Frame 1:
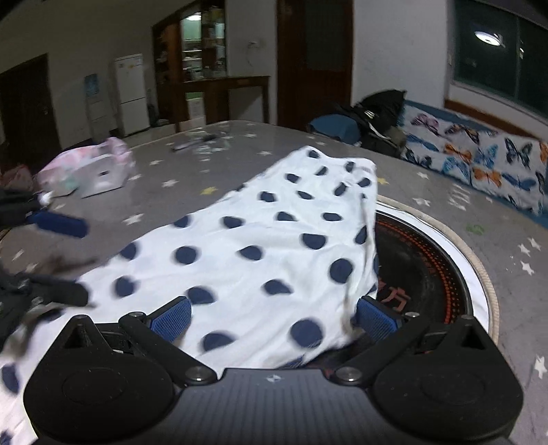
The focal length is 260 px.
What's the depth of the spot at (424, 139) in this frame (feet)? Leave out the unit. 4.6
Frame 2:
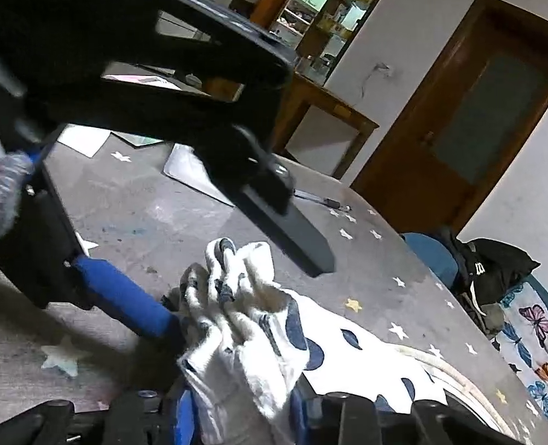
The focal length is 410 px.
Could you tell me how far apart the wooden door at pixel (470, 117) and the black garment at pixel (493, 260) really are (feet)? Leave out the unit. 3.5
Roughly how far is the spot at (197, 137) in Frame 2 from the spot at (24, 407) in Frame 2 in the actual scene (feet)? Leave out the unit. 0.5
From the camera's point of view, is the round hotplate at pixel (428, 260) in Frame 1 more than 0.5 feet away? Yes
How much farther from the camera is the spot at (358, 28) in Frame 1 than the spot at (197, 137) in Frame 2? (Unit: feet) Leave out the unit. 4.7
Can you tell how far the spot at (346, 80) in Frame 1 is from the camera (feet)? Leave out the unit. 6.2
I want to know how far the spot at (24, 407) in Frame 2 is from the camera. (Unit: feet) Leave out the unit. 0.5
